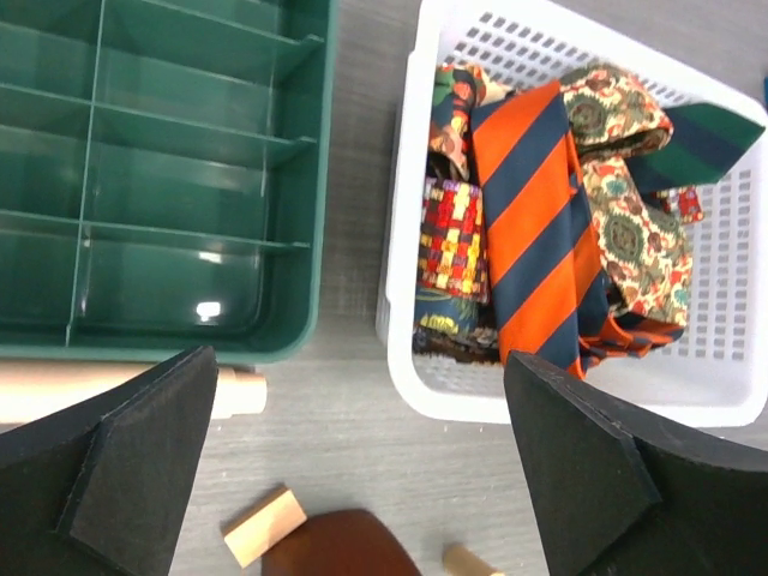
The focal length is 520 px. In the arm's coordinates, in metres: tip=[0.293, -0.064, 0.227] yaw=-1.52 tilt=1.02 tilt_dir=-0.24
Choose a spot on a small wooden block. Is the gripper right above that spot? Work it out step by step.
Small wooden block: pixel (276, 516)
Going straight down, the gripper lands at: (245, 343)
Error right in the picture ≈ 0.033 m
Error up in the picture ≈ -0.115 m
Picture right, in the arm's axes = (cos(yaw), sin(yaw)) = (cos(-1.52), sin(-1.52)) = (0.051, -0.999)
Picture up, in the arm's axes = (-sin(yaw), cos(yaw)) = (0.999, 0.051)
Move = error right * picture right + error up * picture up = 0.033 * (0.051, -0.999) + (-0.115) * (0.999, 0.051) = (-0.113, -0.039) m
Goal = tip + move = (0.293, -0.064) + (-0.113, -0.039) = (0.180, -0.103) m
Length of the move = sqrt((-0.113)^2 + (-0.039)^2) = 0.120 m
Lined up (within 0.02 m)? 0.120 >= 0.02, so no
